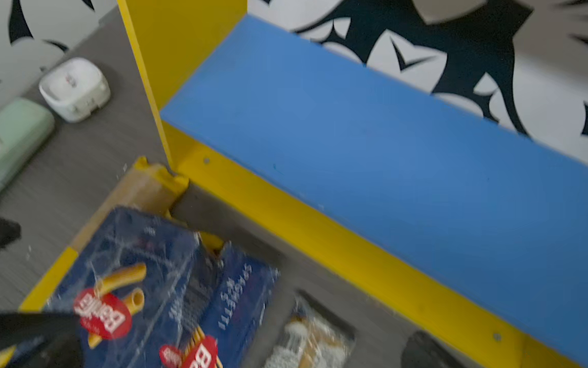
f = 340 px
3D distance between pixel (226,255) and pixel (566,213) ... 36 centimetres
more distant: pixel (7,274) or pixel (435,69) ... pixel (435,69)
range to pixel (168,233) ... 36 centimetres
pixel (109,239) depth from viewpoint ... 37 centimetres
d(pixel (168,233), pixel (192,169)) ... 16 centimetres
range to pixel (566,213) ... 40 centimetres
